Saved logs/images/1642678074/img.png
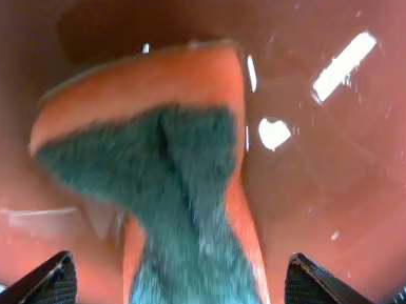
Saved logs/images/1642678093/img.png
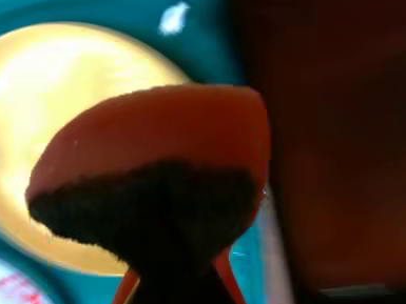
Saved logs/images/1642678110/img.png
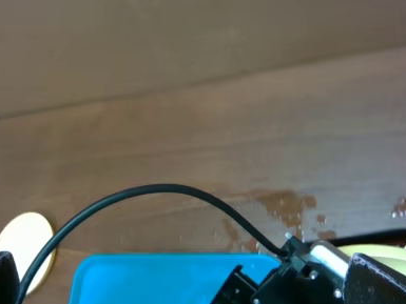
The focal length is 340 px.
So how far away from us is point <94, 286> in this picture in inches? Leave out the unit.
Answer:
25.4
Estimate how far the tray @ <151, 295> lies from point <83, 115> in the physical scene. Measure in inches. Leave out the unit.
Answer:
19.5
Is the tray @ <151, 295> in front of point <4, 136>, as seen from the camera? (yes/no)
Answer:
yes
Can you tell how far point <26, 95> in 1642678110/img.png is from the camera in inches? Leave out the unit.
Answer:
35.6
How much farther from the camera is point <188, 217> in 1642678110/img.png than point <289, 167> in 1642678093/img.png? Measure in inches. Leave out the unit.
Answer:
16.3
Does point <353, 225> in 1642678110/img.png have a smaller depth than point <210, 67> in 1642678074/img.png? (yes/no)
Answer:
no
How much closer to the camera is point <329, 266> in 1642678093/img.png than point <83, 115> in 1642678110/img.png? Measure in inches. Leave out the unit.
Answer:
24.3
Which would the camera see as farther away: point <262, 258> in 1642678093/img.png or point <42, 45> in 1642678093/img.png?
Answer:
point <262, 258> in 1642678093/img.png
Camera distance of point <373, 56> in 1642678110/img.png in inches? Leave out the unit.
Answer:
25.0
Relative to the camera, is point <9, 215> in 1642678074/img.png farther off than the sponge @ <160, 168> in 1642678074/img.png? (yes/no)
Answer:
yes
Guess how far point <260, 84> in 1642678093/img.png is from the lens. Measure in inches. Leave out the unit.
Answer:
7.9
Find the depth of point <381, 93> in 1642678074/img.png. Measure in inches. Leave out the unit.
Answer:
4.1
